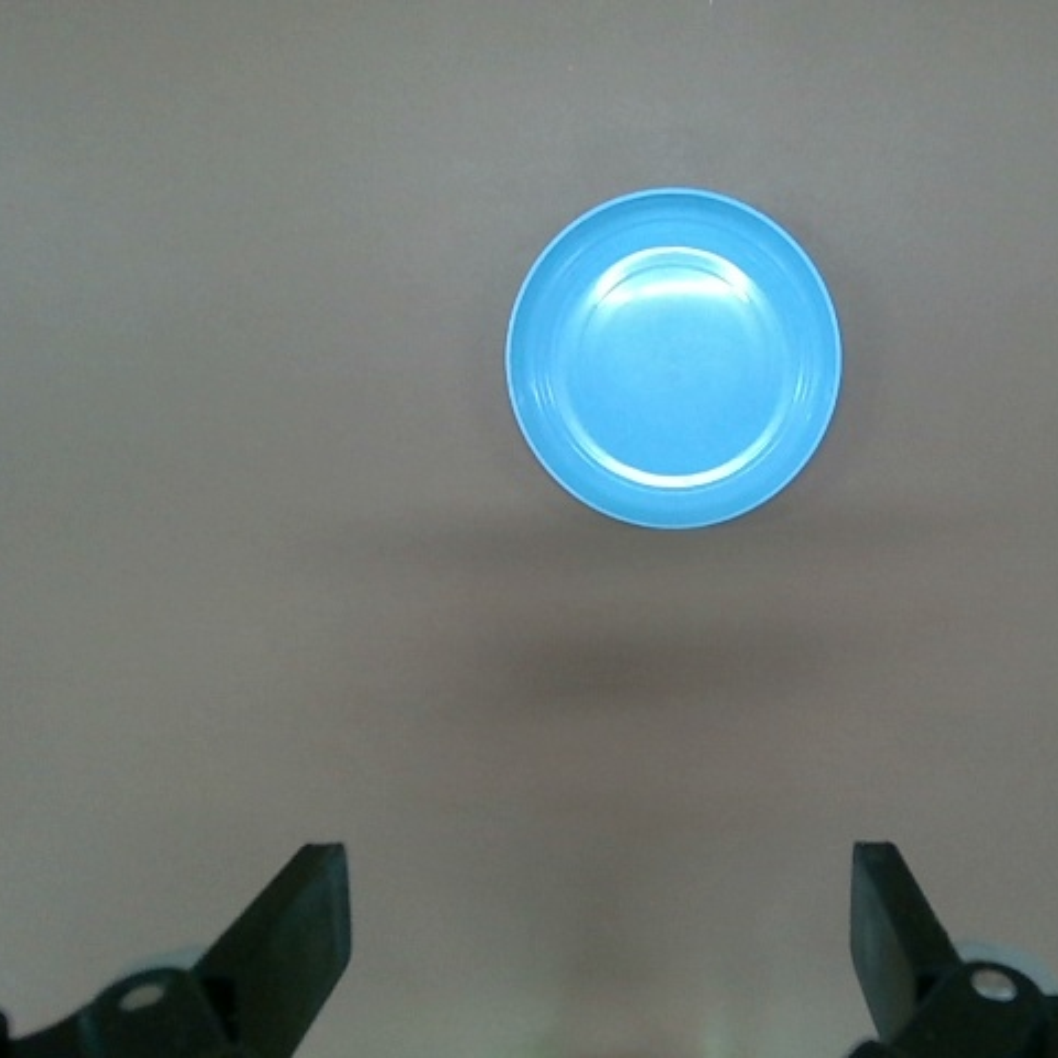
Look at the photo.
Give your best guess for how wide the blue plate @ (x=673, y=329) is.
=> around 7.7 inches
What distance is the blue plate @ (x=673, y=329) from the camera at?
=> around 20.4 inches
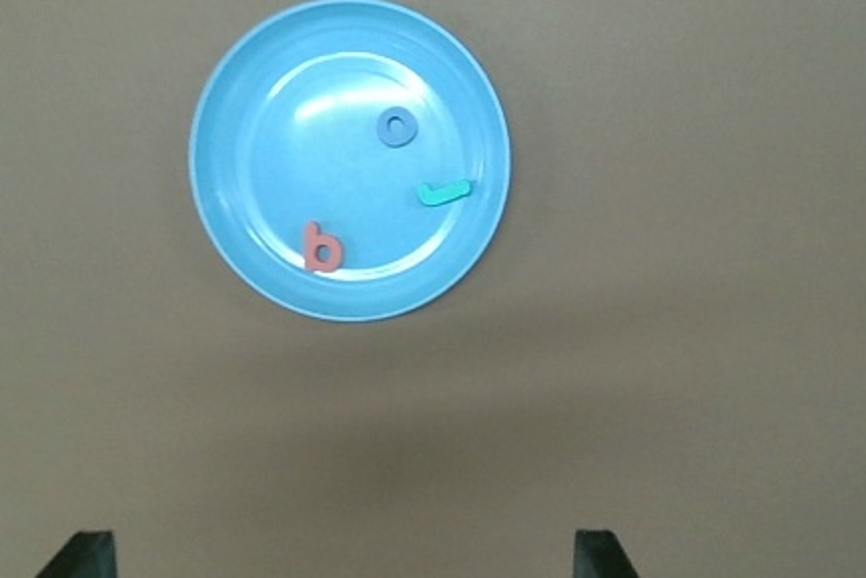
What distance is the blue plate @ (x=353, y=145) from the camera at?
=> around 19.5 inches
